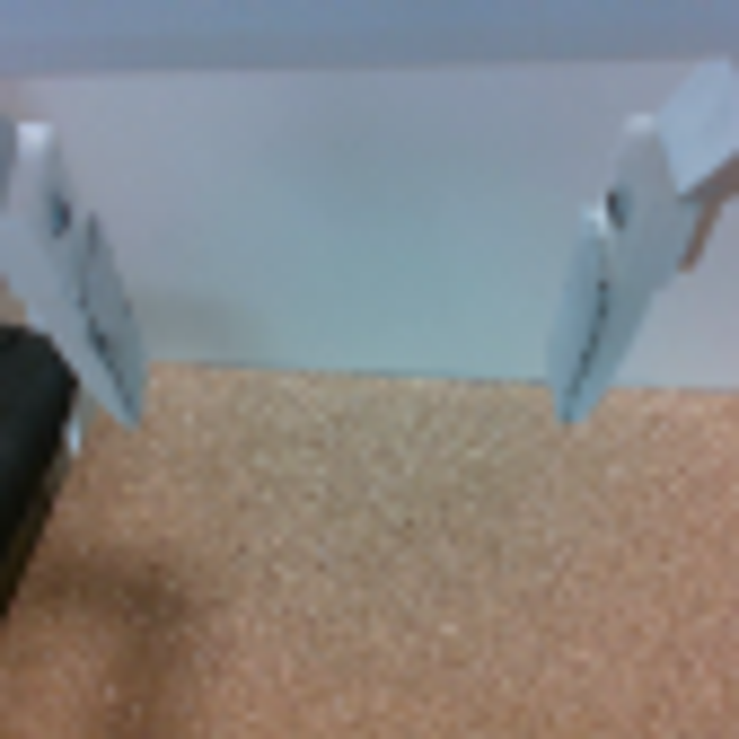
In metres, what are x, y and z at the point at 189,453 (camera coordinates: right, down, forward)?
(-0.099, 0.043, 0.485)

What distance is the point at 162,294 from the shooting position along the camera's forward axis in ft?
1.639

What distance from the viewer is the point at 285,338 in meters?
0.514

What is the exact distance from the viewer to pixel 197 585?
427 mm

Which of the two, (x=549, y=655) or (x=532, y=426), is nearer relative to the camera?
(x=549, y=655)

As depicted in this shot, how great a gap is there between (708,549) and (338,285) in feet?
0.738

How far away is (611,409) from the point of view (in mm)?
513

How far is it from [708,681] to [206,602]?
0.220m

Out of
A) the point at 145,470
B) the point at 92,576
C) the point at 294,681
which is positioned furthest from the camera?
the point at 145,470

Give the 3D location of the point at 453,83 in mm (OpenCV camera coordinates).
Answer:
(33, -127, 411)

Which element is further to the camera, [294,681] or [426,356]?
[426,356]

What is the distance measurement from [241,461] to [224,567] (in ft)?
0.214

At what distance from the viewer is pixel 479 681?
0.393 metres

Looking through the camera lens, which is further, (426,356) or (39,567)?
(426,356)

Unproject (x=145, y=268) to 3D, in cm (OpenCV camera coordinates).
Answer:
(-12.3, -5.4, 48.9)

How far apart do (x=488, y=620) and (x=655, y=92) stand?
24.5 centimetres

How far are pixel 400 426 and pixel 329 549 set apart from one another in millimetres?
88

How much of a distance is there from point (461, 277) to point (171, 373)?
17.5 cm

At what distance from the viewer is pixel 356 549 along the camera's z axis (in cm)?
44.2

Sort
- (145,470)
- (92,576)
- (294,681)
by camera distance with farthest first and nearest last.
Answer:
1. (145,470)
2. (92,576)
3. (294,681)

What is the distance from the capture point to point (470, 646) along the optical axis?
0.406 metres

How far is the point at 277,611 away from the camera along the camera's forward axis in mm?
418

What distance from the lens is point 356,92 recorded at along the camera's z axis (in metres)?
0.416
